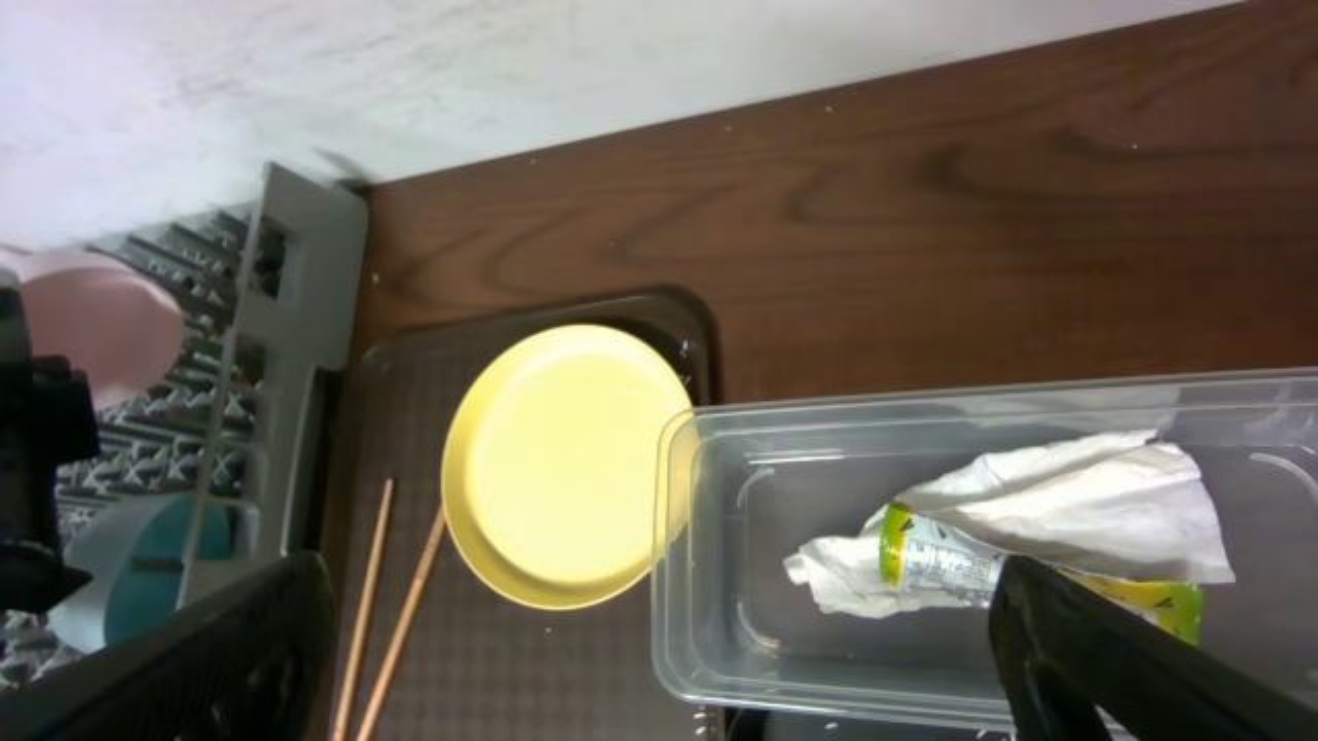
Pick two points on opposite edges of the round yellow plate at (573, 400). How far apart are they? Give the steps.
True size ~ 18.7 cm
Edge pixels: (523, 604), (592, 326)
Size in the image = sqrt((592 - 523)**2 + (604 - 326)**2) = 286 px
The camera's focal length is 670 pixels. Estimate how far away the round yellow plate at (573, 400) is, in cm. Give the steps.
Distance from the camera = focal length * true size / size in the image = 670 * 18.7 / 286 = 43.8 cm
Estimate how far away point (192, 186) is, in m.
0.612
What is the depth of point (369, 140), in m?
0.544
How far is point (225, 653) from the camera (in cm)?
7.3
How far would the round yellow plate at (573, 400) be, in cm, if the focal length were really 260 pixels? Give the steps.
Distance from the camera = focal length * true size / size in the image = 260 * 18.7 / 286 = 17.0 cm
